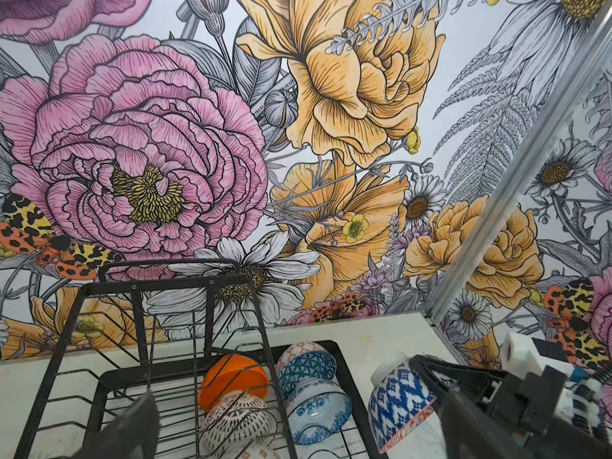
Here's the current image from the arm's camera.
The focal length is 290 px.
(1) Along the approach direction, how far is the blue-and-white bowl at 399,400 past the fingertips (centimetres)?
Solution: About 11.8cm
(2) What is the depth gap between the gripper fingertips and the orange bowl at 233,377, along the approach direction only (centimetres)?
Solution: About 25.7cm
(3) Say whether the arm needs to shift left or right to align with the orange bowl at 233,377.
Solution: Left
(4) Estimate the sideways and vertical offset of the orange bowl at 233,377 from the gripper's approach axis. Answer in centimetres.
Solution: Left 10.3cm, down 28.3cm
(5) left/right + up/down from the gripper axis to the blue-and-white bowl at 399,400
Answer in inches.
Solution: Right 3.7in, down 6.0in
